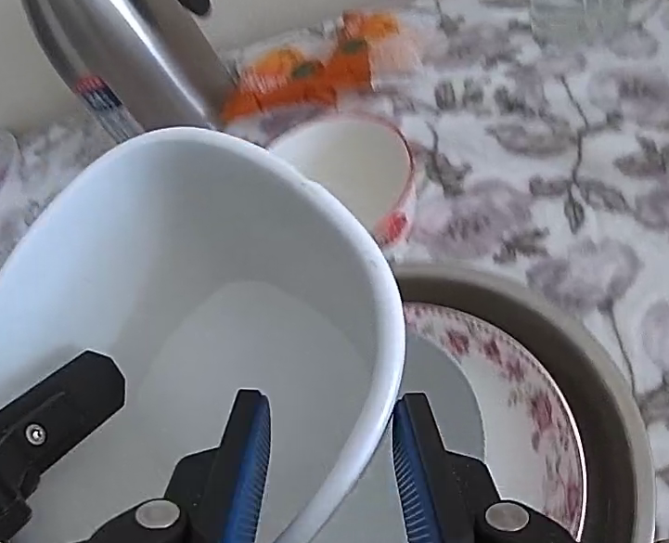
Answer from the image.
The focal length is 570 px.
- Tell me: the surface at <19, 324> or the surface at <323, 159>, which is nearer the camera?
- the surface at <19, 324>
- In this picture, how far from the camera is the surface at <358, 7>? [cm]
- 55.6 cm
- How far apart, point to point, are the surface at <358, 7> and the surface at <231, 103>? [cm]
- 20.1 cm
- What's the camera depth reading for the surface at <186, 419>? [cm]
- 17.5 cm
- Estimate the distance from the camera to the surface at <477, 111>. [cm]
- 38.9 cm
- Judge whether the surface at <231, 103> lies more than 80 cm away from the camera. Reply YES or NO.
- NO
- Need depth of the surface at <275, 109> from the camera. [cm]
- 48.0 cm
